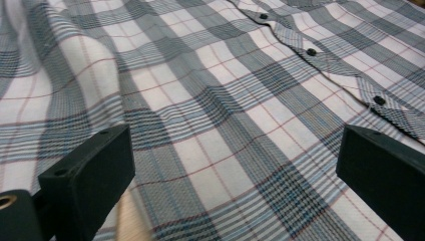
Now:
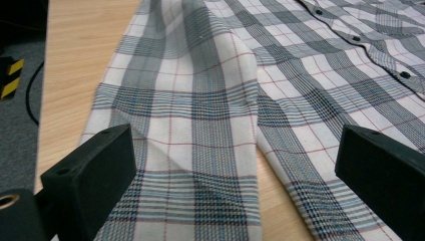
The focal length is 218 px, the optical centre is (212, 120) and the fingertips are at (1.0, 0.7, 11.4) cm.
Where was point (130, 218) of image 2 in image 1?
out of view
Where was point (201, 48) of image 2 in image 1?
[52, 60]
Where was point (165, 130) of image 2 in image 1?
out of view
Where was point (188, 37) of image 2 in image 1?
[36, 46]
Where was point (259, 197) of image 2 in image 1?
out of view
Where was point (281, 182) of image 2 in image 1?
[144, 228]
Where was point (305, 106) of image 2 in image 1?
[194, 112]
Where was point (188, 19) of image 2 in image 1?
[30, 22]
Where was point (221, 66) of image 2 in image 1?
[77, 81]
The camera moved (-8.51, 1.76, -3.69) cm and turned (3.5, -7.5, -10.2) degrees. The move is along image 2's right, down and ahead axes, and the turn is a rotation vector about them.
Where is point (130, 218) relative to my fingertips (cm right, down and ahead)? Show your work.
Same point in image 1: out of view, so can't triangulate
Depth ≈ 14.4 cm
Right of the camera = (x - centre x) * depth / focal length = (130 - 212) * 14.4 / 218 = -5.4 cm
Down from the camera = (y - centre y) * depth / focal length = (218 - 120) * 14.4 / 218 = 6.5 cm
From the fingertips = (right, down, depth) - fingertips = (-5.4, 6.5, 14.4) - (1.0, 0.7, 11.4) = (-6.4, 5.8, 3.0) cm
Between the fingers? no
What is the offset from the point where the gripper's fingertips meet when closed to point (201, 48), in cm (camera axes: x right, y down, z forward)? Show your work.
Same point in image 1: (52, 60)
Lens distortion: small
Corrected for the turn = (52, 60) rotated by (-3.5, 7.5, 10.2) degrees = (105, 56)
Shift in x = 105 - 201 = -96 px
Pixels from centre = 105 - 212 = -107 px
Depth = (focal length * move right - pixels from centre * move ahead) / shift = (218 * (-8.51) - (-107) * (-3.69)) / (-96) = (-1855.18 - 394.83) / (-96) = -2250.01 / (-96) = 23.4 cm
Right of the camera = (x - centre x) * depth / focal length = (201 - 212) * 23.4 / 218 = -1.2 cm
Down from the camera = (y - centre y) * depth / focal length = (48 - 120) * 23.4 / 218 = -7.7 cm
From the fingertips = (right, down, depth) - fingertips = (-1.2, -7.7, 23.4) - (1.0, 0.7, 11.4) = (-2.2, -8.4, 12.0) cm
Between the fingers? no
